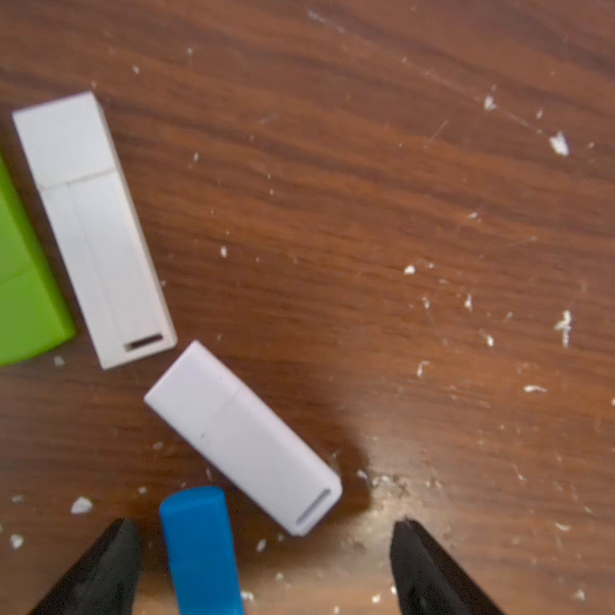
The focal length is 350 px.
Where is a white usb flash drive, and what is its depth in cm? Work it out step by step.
Position in the image: (62, 128)
Opposite edges: (57, 242), (136, 214)
Size in the image = √((136 - 57)² + (242 - 214)²) = 84 px
Real size ≈ 1.7 cm
Depth = focal length × real size / size in the image = 350 × 1.7 / 84 = 7.1 cm
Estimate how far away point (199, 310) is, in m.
0.089
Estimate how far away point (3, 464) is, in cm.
8.5
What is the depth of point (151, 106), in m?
0.082
